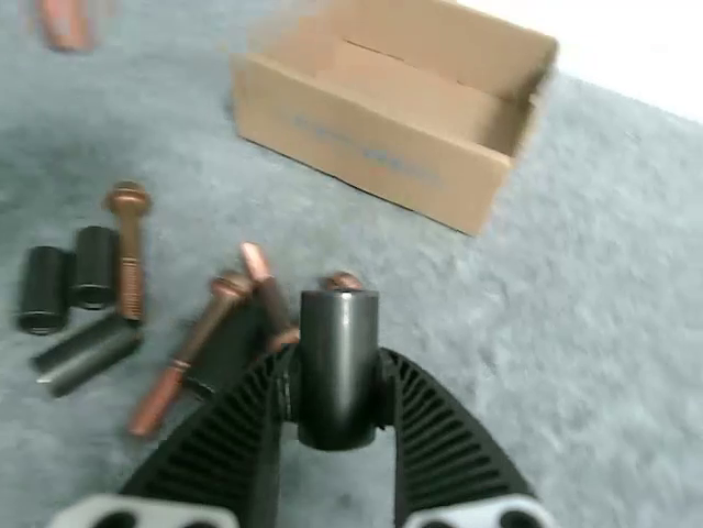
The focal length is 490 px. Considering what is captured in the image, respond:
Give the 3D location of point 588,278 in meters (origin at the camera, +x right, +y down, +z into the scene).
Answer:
(0.118, 0.008, 0.264)

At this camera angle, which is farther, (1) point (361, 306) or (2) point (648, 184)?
(2) point (648, 184)

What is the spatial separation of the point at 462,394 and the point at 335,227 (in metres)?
0.107

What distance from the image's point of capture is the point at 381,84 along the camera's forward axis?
0.358 meters

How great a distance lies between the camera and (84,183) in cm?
25.4

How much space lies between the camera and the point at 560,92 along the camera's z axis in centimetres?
39.2

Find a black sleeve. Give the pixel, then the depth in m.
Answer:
[338, 342], 0.117 m

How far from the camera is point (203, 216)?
0.252 metres

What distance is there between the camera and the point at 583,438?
0.204 m

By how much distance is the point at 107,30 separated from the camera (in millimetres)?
350

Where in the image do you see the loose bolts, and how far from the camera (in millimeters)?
[127,248], 222 millimeters

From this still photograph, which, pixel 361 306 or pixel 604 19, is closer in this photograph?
pixel 361 306

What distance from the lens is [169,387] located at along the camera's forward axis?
186 mm

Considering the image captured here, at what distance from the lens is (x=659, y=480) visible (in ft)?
0.648

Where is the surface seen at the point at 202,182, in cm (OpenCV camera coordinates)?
(-8.7, -4.4, 26.8)

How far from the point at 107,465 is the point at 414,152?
0.185m

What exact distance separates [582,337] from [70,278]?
23.1 centimetres

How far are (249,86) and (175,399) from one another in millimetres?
164

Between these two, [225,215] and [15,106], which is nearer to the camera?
[225,215]
